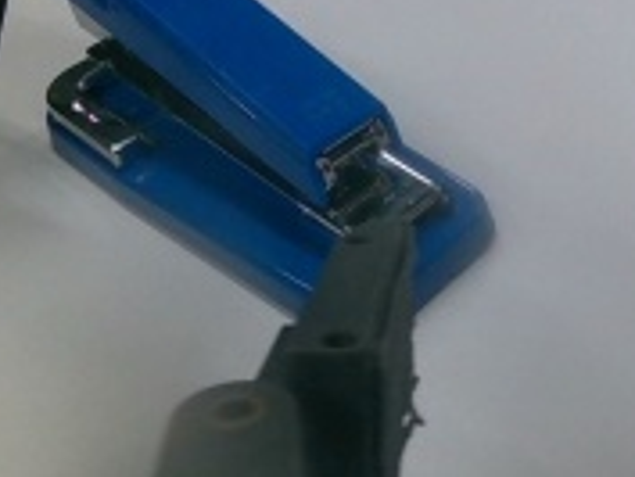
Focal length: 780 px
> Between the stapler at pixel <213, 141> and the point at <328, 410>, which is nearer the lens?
The point at <328, 410>
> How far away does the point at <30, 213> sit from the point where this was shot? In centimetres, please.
22 cm
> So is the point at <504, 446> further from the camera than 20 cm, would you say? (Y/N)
N
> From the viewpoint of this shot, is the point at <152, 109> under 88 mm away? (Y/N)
N
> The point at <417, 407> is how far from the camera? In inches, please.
6 in
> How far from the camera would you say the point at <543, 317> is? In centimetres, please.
16 cm
